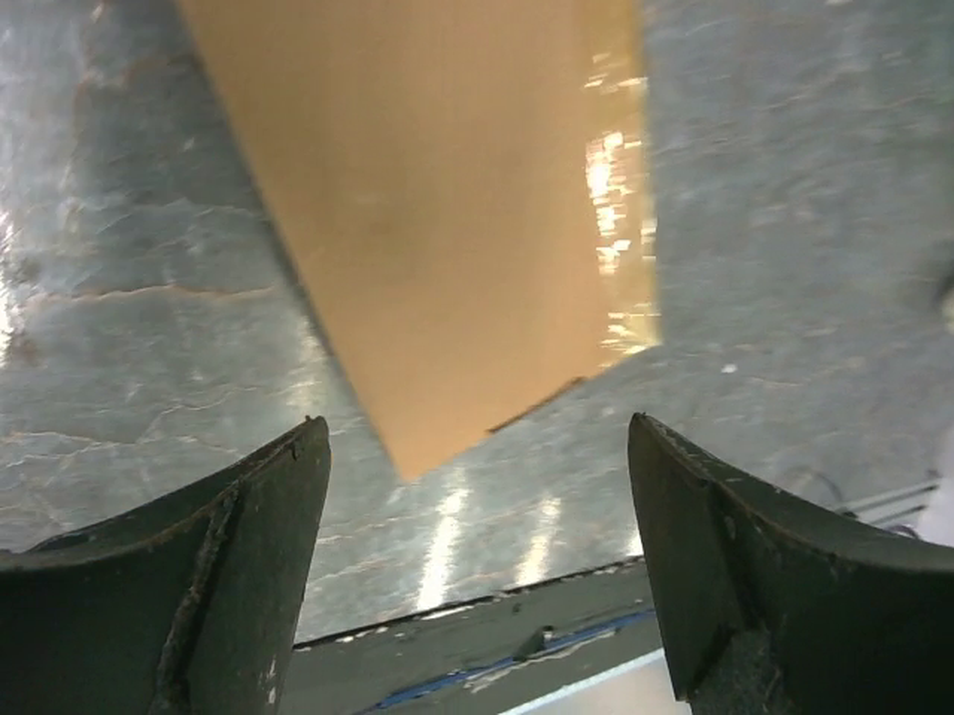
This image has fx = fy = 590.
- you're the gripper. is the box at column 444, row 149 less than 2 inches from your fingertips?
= nope
